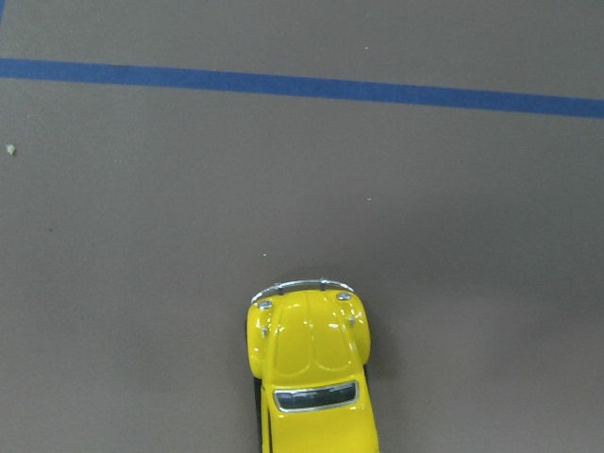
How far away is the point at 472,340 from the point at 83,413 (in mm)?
168

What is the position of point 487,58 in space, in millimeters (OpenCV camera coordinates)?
(92, -85, 218)

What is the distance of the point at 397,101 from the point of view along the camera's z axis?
211 mm

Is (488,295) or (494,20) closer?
(488,295)

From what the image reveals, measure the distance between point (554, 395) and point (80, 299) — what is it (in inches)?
8.26

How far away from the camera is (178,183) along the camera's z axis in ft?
0.652

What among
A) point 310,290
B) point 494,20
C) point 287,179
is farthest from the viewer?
point 494,20

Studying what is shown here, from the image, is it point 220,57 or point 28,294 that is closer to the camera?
point 28,294

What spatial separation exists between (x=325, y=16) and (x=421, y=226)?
11.4 cm

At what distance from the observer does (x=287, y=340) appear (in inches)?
6.41

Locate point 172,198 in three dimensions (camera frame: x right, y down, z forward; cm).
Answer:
(-5.8, -1.3, 19.7)

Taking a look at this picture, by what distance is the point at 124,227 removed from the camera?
7.63 inches

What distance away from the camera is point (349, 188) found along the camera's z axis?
203mm

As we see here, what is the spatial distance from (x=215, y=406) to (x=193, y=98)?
0.454 ft

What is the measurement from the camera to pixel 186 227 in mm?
195

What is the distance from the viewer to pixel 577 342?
0.642 ft

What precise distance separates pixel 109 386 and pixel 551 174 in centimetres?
22.1

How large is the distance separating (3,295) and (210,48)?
0.474 feet

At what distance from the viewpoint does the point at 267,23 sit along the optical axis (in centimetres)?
21.5

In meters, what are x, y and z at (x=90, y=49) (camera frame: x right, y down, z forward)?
(-0.101, -0.085, 0.207)

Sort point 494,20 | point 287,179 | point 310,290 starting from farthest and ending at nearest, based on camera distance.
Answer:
point 494,20, point 287,179, point 310,290

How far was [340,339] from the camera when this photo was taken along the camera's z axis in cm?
16.3
